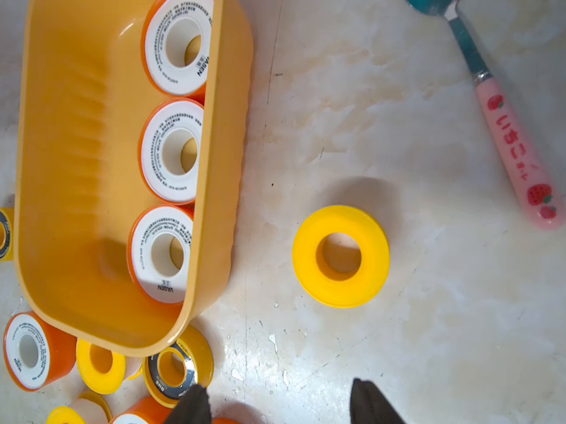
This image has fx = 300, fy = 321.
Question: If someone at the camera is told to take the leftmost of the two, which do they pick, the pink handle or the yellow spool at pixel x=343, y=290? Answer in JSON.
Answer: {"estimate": "the yellow spool"}

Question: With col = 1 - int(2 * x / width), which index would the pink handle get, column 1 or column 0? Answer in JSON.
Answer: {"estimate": "column 0"}

